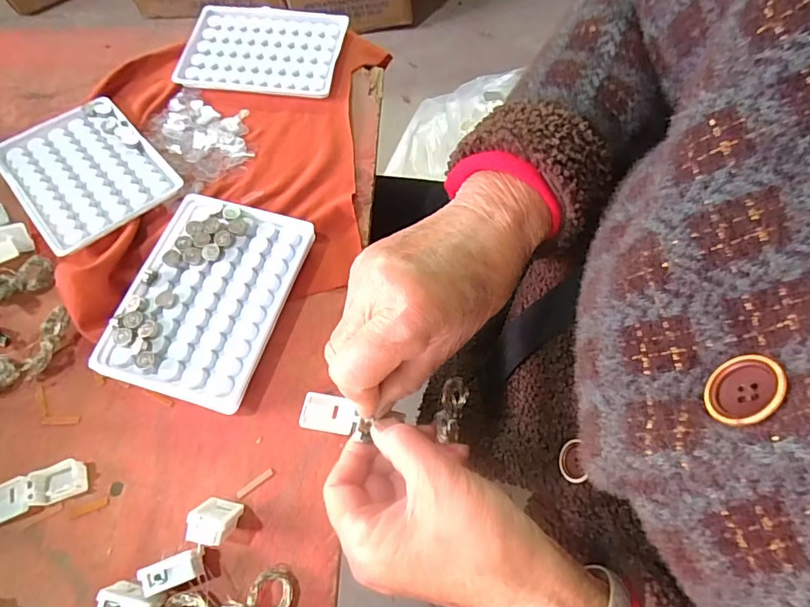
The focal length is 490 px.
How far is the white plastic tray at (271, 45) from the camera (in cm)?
41.6
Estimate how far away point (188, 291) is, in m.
0.305
